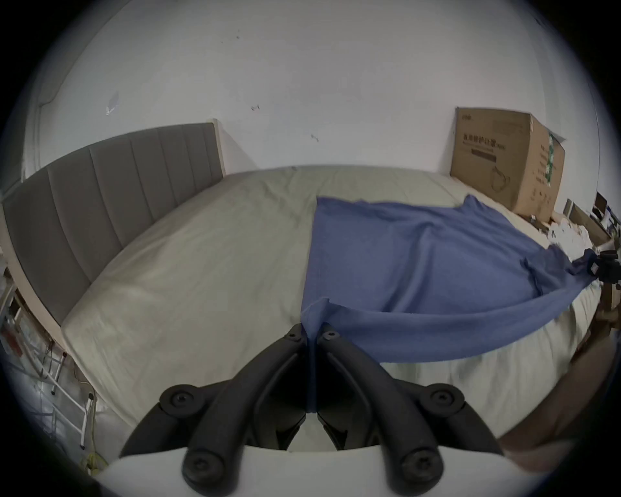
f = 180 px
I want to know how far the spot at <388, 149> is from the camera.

Depth: 36.7 in.

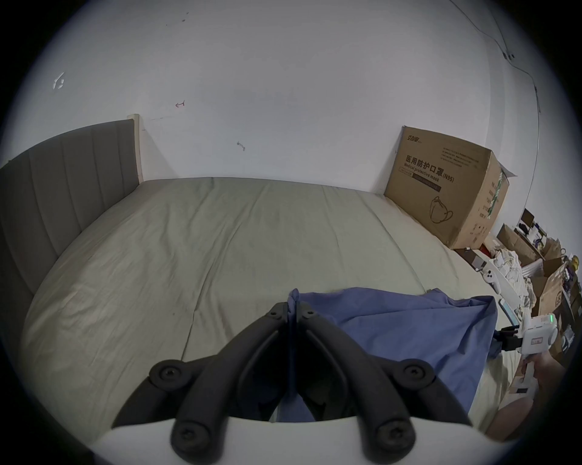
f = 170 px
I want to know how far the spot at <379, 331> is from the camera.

Depth: 8.9 in.

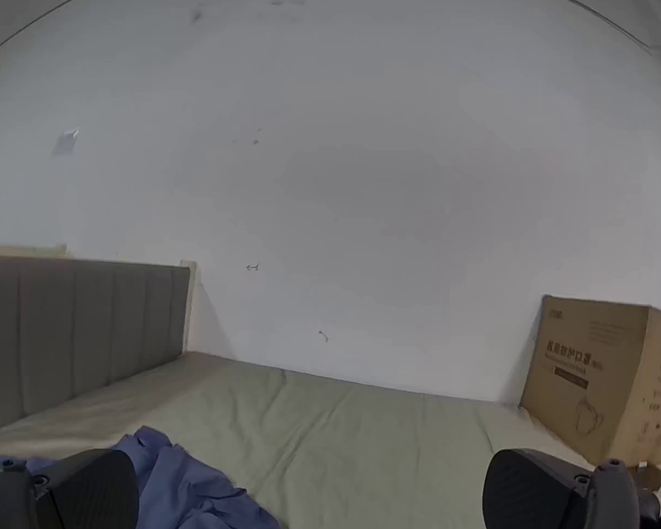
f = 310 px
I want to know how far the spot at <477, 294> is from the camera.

Depth: 46.9 in.

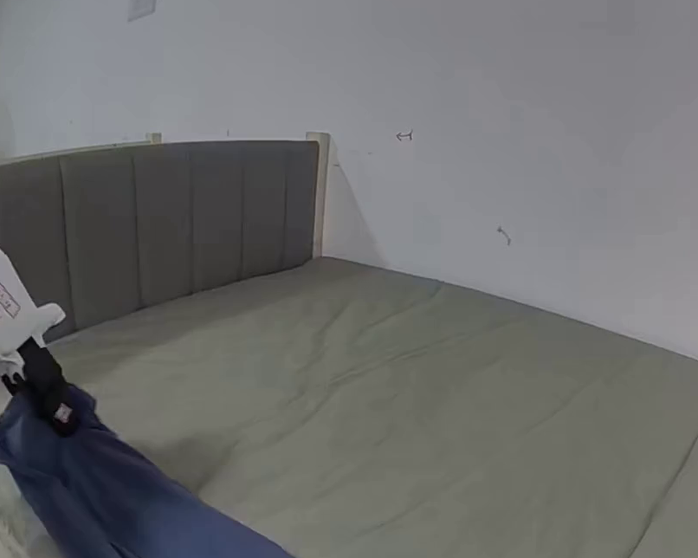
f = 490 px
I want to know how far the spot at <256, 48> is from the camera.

Depth: 63.8 in.

